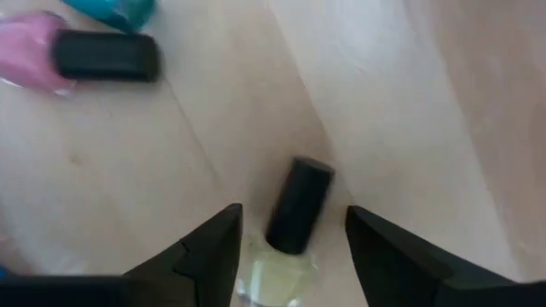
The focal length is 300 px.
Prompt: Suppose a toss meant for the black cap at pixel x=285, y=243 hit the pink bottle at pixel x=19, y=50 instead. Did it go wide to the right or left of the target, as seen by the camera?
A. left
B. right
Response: A. left

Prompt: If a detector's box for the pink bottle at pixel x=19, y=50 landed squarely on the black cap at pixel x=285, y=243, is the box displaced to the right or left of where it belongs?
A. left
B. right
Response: B. right

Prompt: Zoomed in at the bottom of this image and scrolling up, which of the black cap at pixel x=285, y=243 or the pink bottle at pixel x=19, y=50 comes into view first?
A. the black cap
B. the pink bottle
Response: A. the black cap

